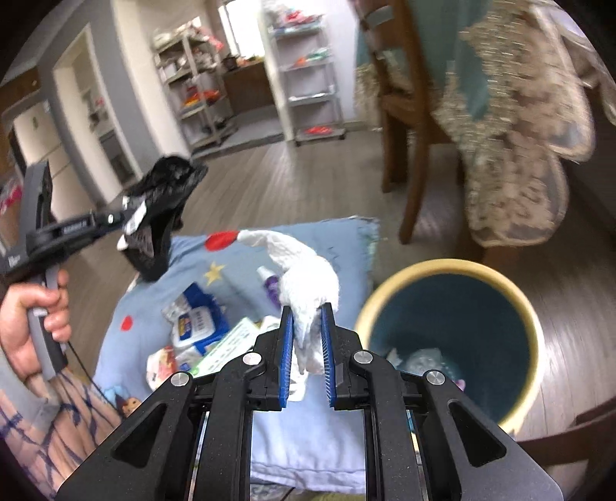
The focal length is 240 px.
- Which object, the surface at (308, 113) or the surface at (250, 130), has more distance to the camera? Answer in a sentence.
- That would be the surface at (250, 130).
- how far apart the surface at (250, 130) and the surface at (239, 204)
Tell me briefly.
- Roughly 1.582m in a straight line.
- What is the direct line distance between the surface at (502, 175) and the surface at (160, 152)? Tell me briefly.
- Looks like 2.310m.
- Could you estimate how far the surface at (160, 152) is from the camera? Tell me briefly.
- Maybe 1.683m.
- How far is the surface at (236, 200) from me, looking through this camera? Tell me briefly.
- Close to 1.129m.
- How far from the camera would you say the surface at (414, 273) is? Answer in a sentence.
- It's roughly 0.303m from the lens.
